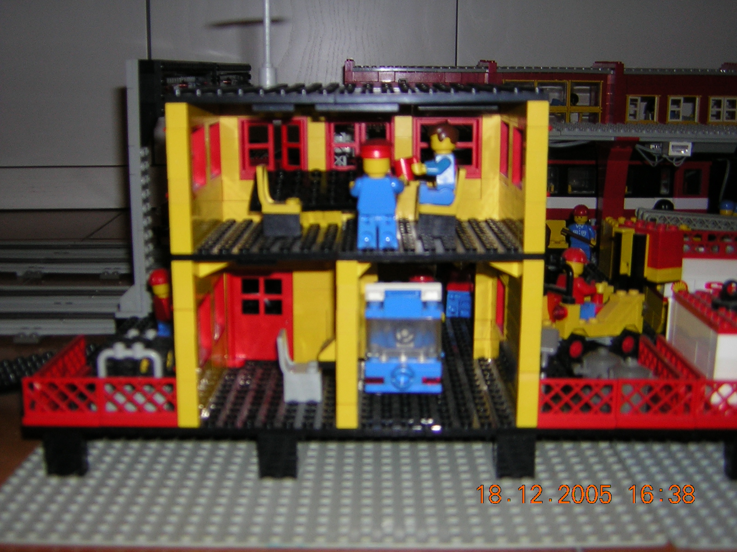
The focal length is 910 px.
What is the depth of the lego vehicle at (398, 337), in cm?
41.6
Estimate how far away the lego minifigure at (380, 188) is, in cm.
36.2
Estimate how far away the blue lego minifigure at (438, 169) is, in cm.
39.6
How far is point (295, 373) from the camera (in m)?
0.389
